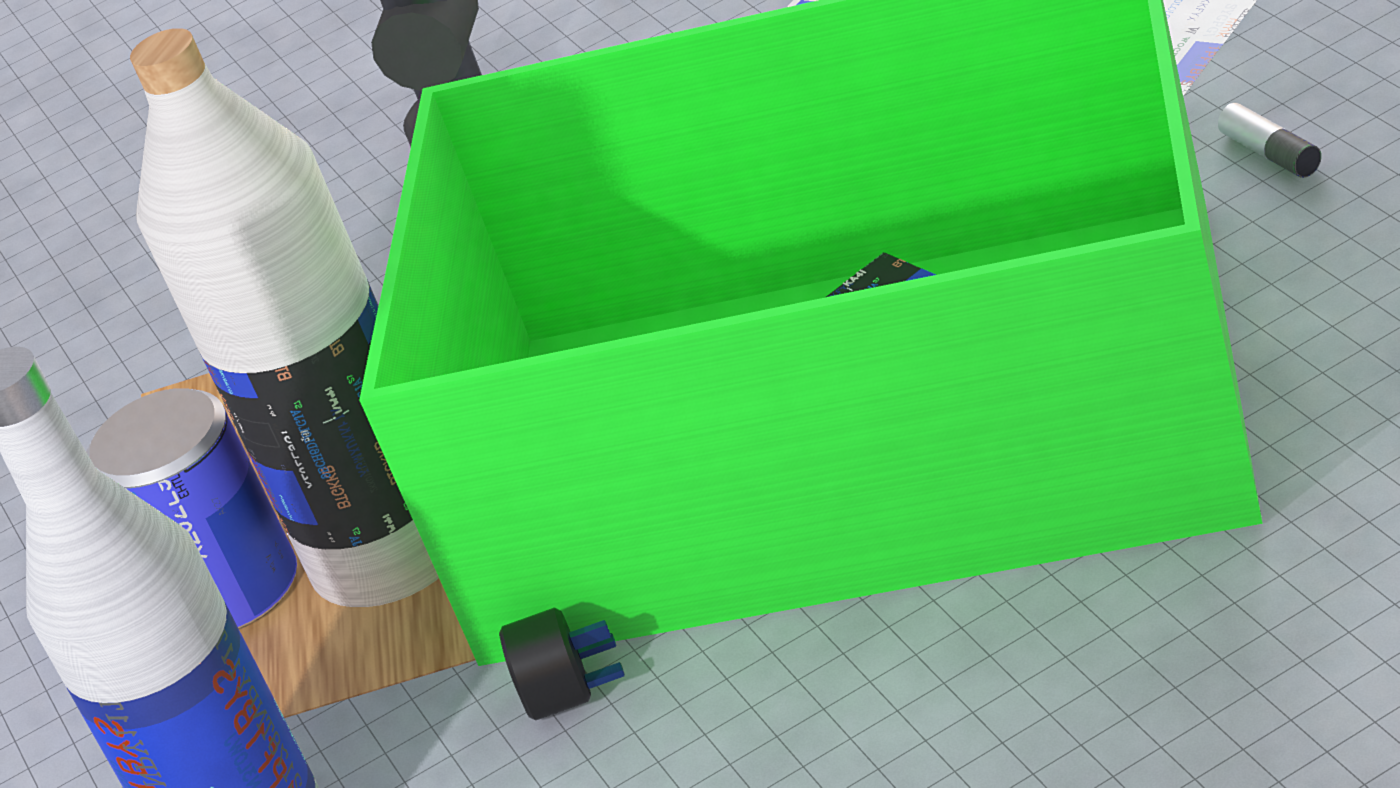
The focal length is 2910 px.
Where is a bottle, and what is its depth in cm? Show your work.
Location: (275, 319)
Endpoints: (200, 354), (364, 275)
Apparent size = sqrt((364 - 200)^2 + (354 - 275)^2) = 182 px
Physical size ≈ 8.6 cm
Depth = focal length * physical size / apparent size = 2910 * 8.6 / 182 = 137.5 cm
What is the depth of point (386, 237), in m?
1.737
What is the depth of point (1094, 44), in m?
1.475
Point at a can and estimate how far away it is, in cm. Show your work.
Location: (202, 492)
Endpoints: (129, 403), (291, 584)
Apparent size = sqrt((291 - 129)^2 + (584 - 403)^2) = 243 px
Physical size ≈ 12.4 cm
Depth = focal length * physical size / apparent size = 2910 * 12.4 / 243 = 148.5 cm
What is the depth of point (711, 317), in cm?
157.5
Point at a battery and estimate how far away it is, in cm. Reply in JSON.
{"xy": [1269, 140], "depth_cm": 153.9}
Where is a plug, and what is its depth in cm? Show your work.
Location: (555, 661)
Endpoints: (545, 610), (579, 704)
Apparent size = sqrt((579 - 545)^2 + (704 - 610)^2) = 100 px
Physical size ≈ 4.6 cm
Depth = focal length * physical size / apparent size = 2910 * 4.6 / 100 = 133.9 cm
